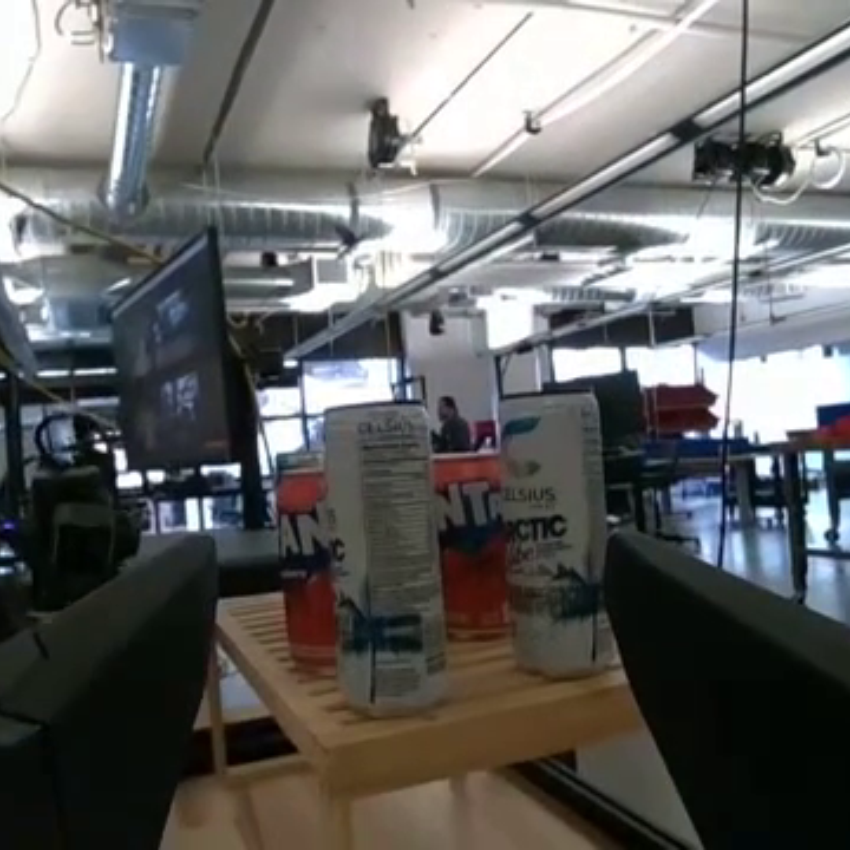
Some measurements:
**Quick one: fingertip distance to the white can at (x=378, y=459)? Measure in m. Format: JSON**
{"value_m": 0.270}

